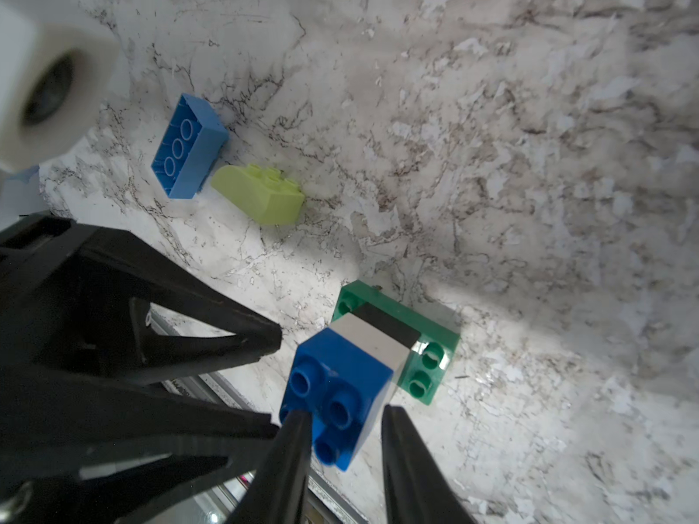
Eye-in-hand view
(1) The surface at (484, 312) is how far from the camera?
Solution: 14.7 centimetres
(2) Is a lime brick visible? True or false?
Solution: true
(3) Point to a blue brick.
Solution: (339, 376)
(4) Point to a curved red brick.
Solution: The camera can't see the curved red brick from here.
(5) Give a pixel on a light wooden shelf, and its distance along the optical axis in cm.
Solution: I'd need a view that shows the light wooden shelf, and this one doesn't.
